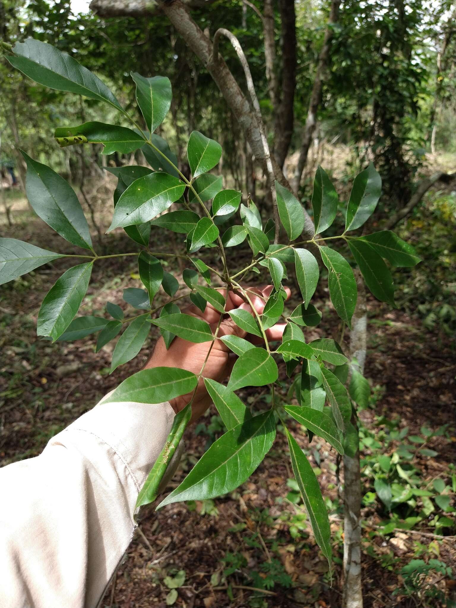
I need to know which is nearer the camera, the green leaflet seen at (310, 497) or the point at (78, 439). green leaflet seen at (310, 497)
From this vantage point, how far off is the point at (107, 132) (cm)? 46.3
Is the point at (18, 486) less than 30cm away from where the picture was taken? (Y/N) N
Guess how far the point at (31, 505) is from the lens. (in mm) 482
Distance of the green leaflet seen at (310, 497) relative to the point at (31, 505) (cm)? 27.1
